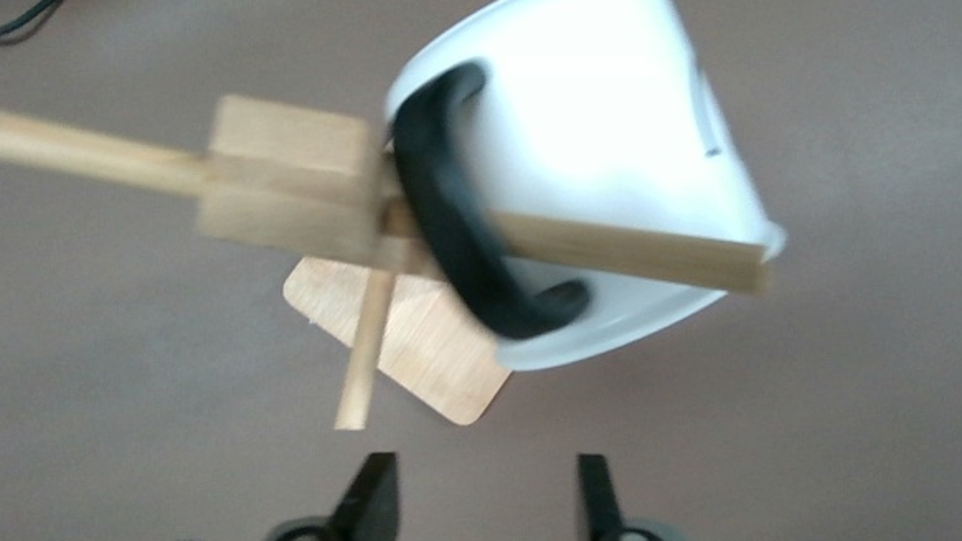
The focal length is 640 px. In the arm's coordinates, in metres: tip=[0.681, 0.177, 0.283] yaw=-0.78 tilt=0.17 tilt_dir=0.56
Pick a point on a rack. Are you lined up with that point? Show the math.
Rack: at (287, 172)
Going straight down, the gripper lands at: (496, 390)
Error right in the image ≈ -0.031 m
Error up in the image ≈ 0.074 m
Image right, in the arm's axes = (cos(yaw), sin(yaw)) = (cos(-0.78), sin(-0.78)) = (0.711, -0.703)
Image up, in the arm's axes = (-sin(yaw), cos(yaw)) = (0.703, 0.711)
Move = error right * image right + error up * image up = -0.031 * (0.711, -0.703) + 0.074 * (0.703, 0.711) = (0.030, 0.074) m
Target = tip + move = (0.681, 0.177) + (0.030, 0.074) = (0.711, 0.251) m
Length of the move = sqrt(0.030^2 + 0.074^2) = 0.080 m
Lined up (within 0.02 m)? 0.080 >= 0.02, so no
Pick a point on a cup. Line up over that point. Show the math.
Cup: at (619, 79)
Going straight down, the gripper lands at: (496, 390)
Error right in the image ≈ 0.036 m
Error up in the image ≈ 0.109 m
Image right, in the arm's axes = (cos(yaw), sin(yaw)) = (cos(-0.78), sin(-0.78)) = (0.711, -0.703)
Image up, in the arm's axes = (-sin(yaw), cos(yaw)) = (0.703, 0.711)
Move = error right * image right + error up * image up = 0.036 * (0.711, -0.703) + 0.109 * (0.703, 0.711) = (0.102, 0.052) m
Target = tip + move = (0.681, 0.177) + (0.102, 0.052) = (0.783, 0.229) m
Length of the move = sqrt(0.102^2 + 0.052^2) = 0.114 m
Lined up to begin with (within 0.02 m)? 0.114 >= 0.02, so no
